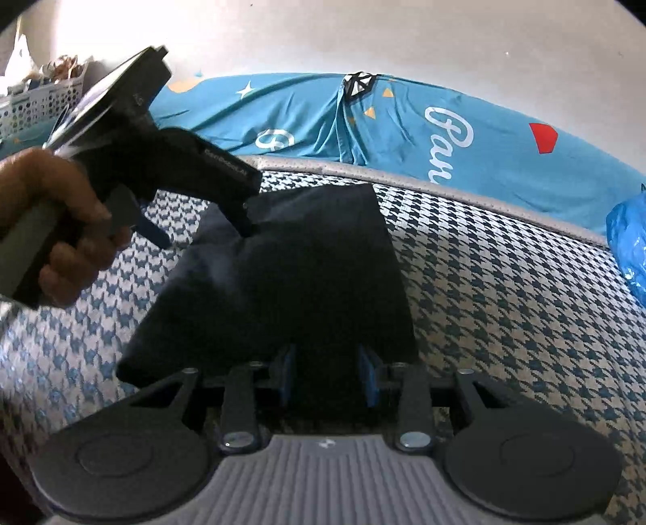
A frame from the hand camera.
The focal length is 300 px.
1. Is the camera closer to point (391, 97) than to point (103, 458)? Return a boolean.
False
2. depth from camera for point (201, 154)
177 mm
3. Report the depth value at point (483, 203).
403 mm
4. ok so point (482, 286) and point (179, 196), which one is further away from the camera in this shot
Point (179, 196)
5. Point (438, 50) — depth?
399 mm
